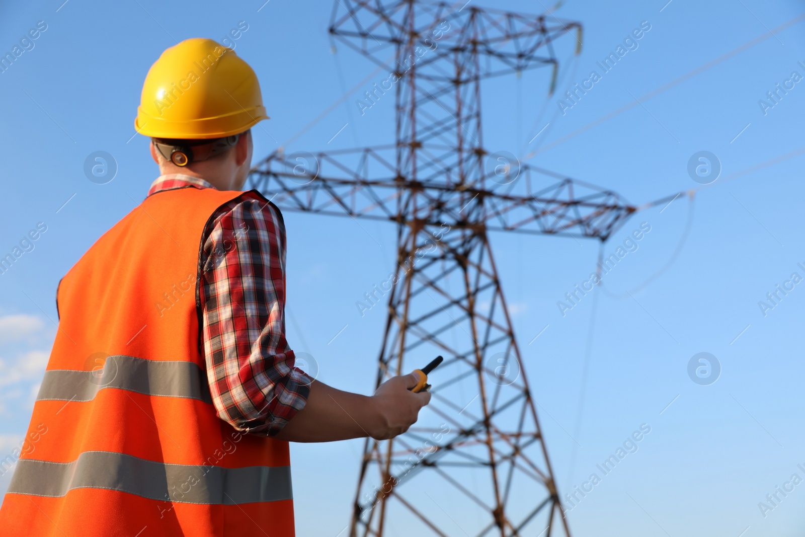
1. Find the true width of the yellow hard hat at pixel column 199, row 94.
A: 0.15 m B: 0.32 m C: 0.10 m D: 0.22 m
D
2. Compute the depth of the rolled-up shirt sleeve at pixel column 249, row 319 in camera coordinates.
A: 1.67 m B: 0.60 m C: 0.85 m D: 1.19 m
A
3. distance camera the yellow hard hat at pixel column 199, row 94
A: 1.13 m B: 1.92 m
B
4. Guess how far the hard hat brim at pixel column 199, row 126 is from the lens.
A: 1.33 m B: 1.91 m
B
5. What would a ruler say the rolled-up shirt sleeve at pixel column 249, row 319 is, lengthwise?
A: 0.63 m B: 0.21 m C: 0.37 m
C
